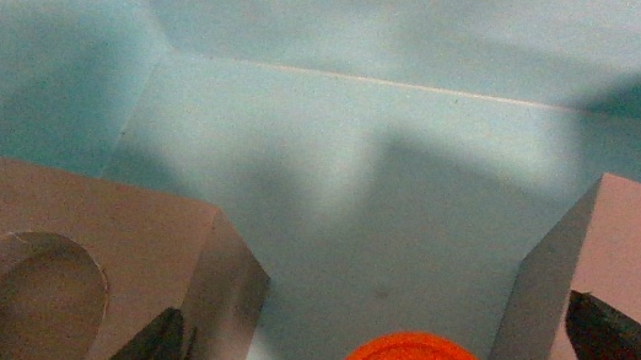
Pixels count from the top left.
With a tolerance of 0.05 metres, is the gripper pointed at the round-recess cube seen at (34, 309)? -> no
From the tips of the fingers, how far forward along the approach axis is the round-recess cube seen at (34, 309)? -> 2.8 centimetres
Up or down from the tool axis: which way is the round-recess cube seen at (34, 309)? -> down
